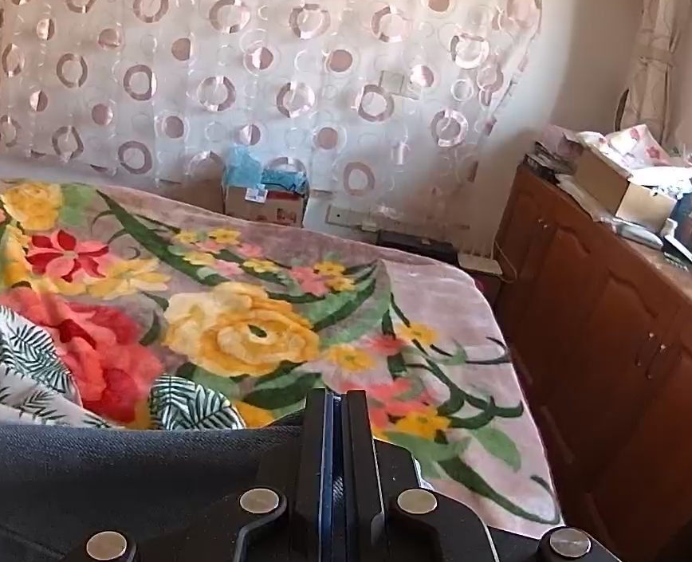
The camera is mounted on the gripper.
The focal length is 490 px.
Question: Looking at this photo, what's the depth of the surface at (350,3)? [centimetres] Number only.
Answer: 156.5

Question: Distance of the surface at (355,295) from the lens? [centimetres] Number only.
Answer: 107.5

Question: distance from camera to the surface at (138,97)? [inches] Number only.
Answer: 65.6

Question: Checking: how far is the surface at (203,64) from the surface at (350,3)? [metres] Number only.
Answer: 0.577

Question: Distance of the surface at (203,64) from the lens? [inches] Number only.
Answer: 64.4

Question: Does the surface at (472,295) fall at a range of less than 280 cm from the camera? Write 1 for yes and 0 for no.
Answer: 1

